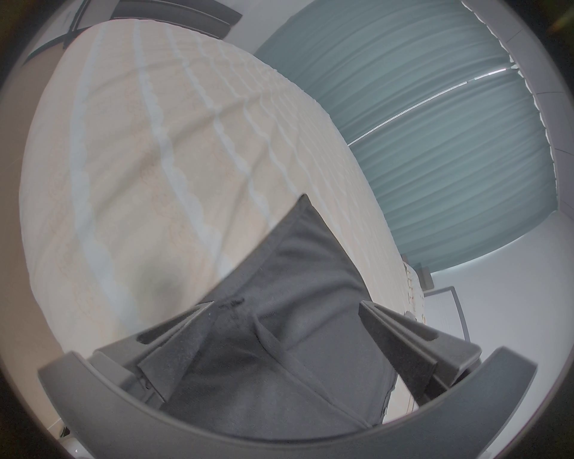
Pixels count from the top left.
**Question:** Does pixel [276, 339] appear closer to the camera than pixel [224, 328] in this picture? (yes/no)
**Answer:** No

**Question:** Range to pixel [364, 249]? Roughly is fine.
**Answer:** 406 mm

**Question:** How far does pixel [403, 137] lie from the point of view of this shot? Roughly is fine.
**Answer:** 1053 mm

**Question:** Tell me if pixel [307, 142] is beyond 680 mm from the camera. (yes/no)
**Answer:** No

